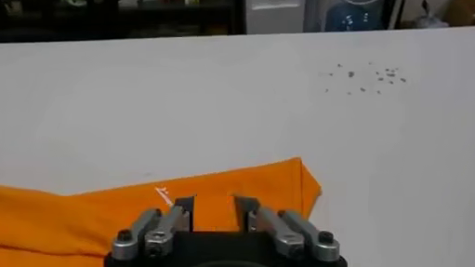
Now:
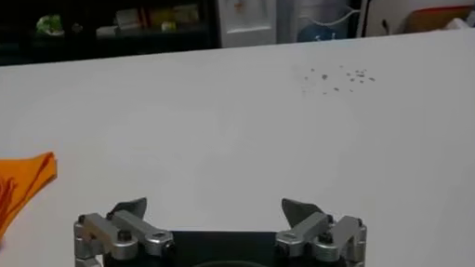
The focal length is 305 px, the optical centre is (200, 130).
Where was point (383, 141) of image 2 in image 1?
[409, 153]
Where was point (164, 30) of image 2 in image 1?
[187, 3]
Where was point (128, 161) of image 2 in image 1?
[145, 155]
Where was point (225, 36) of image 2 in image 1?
[250, 15]
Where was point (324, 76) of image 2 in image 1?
[353, 74]
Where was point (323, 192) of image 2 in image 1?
[340, 204]
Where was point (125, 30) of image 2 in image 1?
[147, 2]
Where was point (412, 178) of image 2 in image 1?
[436, 196]
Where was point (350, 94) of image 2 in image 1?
[379, 96]
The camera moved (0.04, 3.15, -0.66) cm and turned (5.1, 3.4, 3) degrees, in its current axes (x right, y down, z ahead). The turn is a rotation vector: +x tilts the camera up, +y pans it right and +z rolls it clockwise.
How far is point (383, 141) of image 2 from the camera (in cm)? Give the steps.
Same point in image 1: (409, 153)
Lens distortion: small
With the camera's turn undone = (409, 153) rotated by (-5.1, -3.4, -3) degrees = (387, 169)
Parallax in y = 169 − 141 = 28 px
Pixels from centre = 169 − 130 = 39 px
Depth = (focal length × move down − pixels from centre × move ahead) / parallax = (305 × 3.15 − 39 × (-0.66)) / 28 = (960.75 − (-25.74)) / 28 = 986.49 / 28 = 35.2 cm
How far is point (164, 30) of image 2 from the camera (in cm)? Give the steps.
Same point in image 1: (187, 3)
Lens distortion: small
With the camera's turn undone = (187, 3) rotated by (-5.1, -3.4, -3) degrees = (164, 35)
Parallax in y = 35 − 30 = 5 px, too small to triangulate
Depth by eye ≈ 177.5 cm
